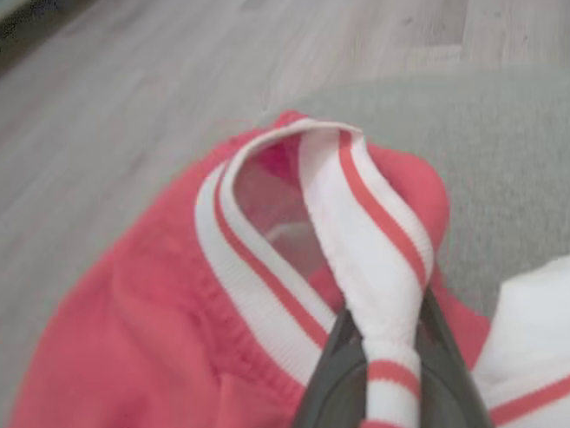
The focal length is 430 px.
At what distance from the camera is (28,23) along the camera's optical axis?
6.796 ft

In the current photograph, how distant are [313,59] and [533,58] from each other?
1.759 ft

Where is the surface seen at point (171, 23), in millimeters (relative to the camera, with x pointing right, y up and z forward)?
(-363, 632, 1597)

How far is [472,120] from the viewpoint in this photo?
0.206 metres

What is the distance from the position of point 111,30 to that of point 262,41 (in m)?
0.692

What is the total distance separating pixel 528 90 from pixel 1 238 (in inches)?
42.62

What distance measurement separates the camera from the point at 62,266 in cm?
88.8

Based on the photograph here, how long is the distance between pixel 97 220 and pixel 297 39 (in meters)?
0.694

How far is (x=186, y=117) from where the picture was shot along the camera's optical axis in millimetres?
1120

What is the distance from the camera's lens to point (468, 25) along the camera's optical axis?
1.014 metres

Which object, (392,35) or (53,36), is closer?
(392,35)

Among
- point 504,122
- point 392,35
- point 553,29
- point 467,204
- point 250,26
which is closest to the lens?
point 467,204

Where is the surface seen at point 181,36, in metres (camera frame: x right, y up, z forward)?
(-0.308, 0.552, 1.489)

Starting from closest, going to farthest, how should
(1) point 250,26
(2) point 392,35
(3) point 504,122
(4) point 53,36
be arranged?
(3) point 504,122 → (2) point 392,35 → (1) point 250,26 → (4) point 53,36

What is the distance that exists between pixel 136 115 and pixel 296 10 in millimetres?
571

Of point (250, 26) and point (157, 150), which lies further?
point (250, 26)

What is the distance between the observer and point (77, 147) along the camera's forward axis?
3.919 feet

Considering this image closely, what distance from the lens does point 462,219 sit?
6.33 inches

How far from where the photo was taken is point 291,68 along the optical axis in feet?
3.717

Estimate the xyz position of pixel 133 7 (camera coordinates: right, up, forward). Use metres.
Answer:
(-0.551, 0.770, 1.831)

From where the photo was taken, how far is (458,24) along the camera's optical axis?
1029 millimetres

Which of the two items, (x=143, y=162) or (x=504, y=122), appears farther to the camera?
(x=143, y=162)

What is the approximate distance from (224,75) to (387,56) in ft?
1.430
